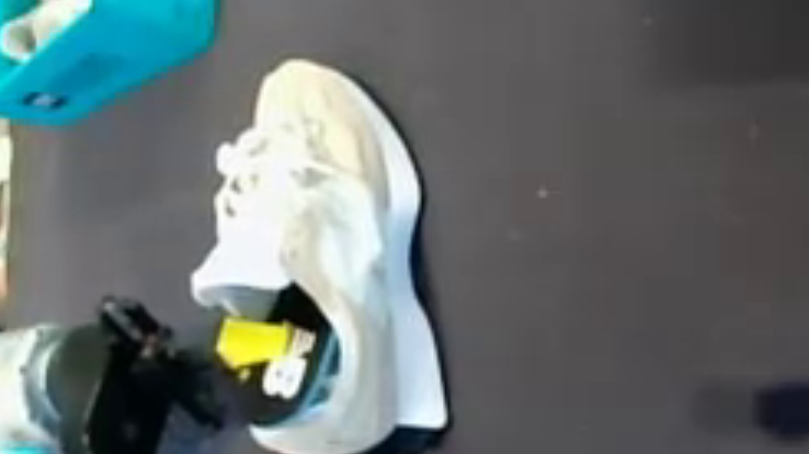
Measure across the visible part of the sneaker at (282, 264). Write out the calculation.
Physical span ≈ 13.6 cm
Edges: (197, 275), (409, 249)
Apparent span = √((409 - 197)² + (275 - 249)²) = 214 px
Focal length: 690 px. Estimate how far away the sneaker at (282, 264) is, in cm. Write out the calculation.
Depth = focal length × physical span / apparent span = 690 × 13.6 / 214 = 43.9 cm
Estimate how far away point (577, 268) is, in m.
0.396
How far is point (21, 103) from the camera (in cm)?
72.9
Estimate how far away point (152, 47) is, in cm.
62.3
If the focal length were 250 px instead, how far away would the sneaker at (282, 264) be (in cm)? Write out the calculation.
Depth = focal length × physical span / apparent span = 250 × 13.6 / 214 = 15.9 cm
